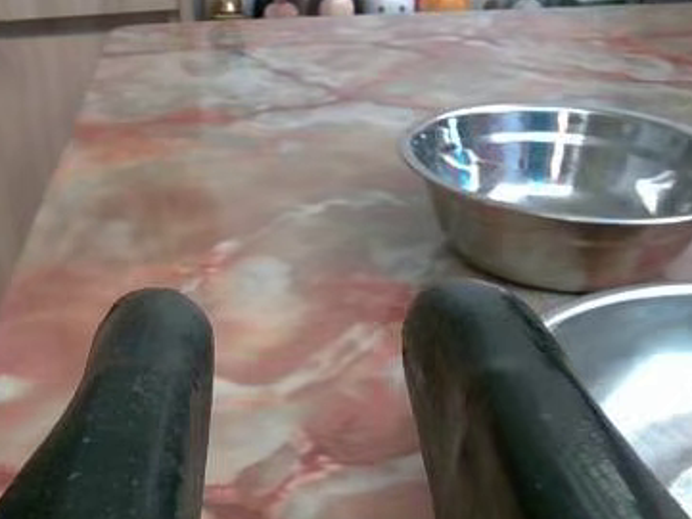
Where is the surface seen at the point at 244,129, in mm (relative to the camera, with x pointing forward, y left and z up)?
(532, 70, 89)

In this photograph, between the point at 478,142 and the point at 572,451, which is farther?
the point at 478,142

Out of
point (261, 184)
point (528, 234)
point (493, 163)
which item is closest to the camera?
point (528, 234)

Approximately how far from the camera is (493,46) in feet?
2.473

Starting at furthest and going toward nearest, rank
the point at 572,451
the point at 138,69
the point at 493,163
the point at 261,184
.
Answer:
the point at 138,69 → the point at 261,184 → the point at 493,163 → the point at 572,451

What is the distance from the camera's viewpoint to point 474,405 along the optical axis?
8.0 cm

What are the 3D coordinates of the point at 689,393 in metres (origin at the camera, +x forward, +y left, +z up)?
(0.259, -0.109, -0.043)

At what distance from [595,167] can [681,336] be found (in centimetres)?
14.2

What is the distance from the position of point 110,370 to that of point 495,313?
0.046 m

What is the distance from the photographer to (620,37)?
78.7 centimetres

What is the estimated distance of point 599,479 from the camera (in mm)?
66

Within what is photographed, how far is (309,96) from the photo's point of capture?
603 mm

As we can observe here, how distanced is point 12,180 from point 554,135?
0.827 meters

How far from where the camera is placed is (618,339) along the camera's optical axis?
0.854 ft

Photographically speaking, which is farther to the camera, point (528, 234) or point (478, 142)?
point (478, 142)

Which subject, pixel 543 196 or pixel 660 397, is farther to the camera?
pixel 543 196

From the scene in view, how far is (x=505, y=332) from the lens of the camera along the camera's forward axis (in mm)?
89

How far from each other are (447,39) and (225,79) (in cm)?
24.5

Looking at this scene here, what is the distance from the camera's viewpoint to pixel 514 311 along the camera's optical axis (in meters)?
0.096

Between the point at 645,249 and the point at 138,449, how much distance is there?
281mm

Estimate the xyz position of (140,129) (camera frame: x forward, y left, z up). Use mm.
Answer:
(531, 142, 90)

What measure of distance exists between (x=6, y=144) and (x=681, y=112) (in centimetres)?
79.3

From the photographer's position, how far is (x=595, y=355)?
256 millimetres
